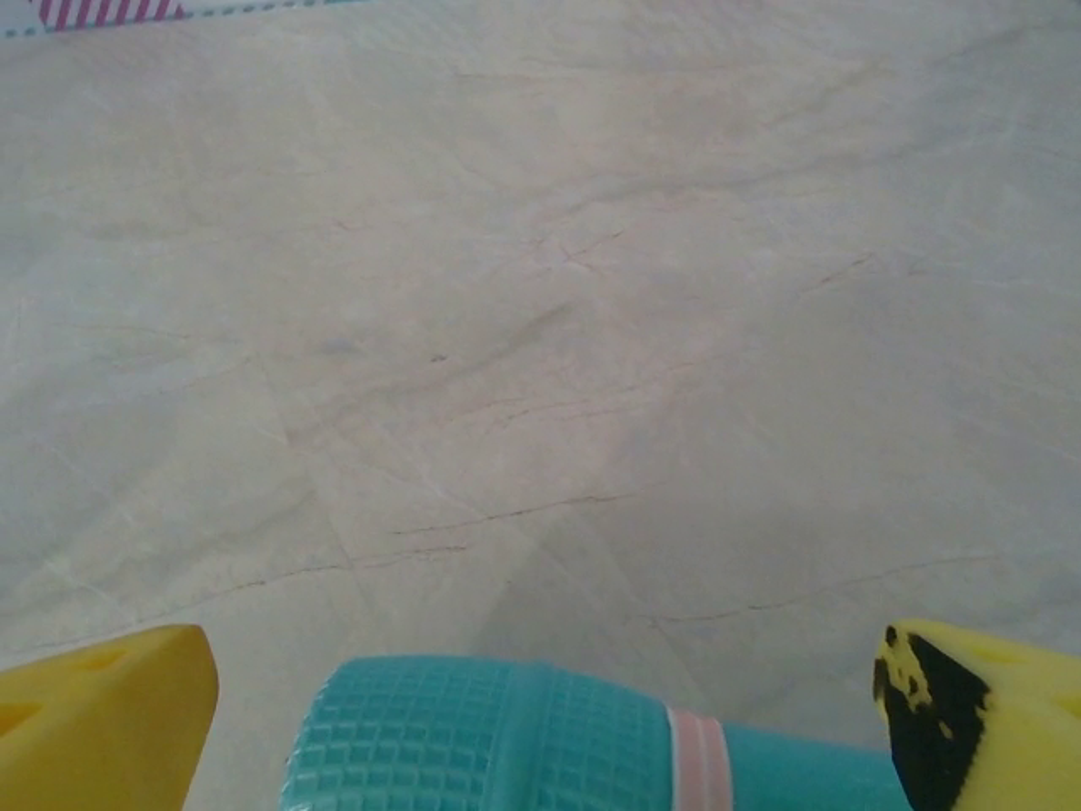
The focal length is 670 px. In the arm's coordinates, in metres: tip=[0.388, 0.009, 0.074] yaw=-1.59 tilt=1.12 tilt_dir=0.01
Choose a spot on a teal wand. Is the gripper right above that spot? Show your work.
Teal wand: at (507, 744)
Spot straight below the gripper: (550, 695)
Error right in the image ≈ -0.007 m
Error up in the image ≈ -0.007 m
Image right, in the arm's axes = (cos(yaw), sin(yaw)) = (cos(-1.59), sin(-1.59)) = (-0.019, -1.000)
Image up, in the arm's axes = (-sin(yaw), cos(yaw)) = (1.000, -0.019)
Move = error right * image right + error up * image up = -0.007 * (-0.019, -1.000) + (-0.007) * (1.000, -0.019) = (-0.007, 0.007) m
New position = tip + move = (0.388, 0.009) + (-0.007, 0.007) = (0.381, 0.016) m
Distance to move = sqrt((-0.007)^2 + 0.007^2) = 0.010 m
Lined up (within 0.02 m)? 0.010 < 0.02, so yes
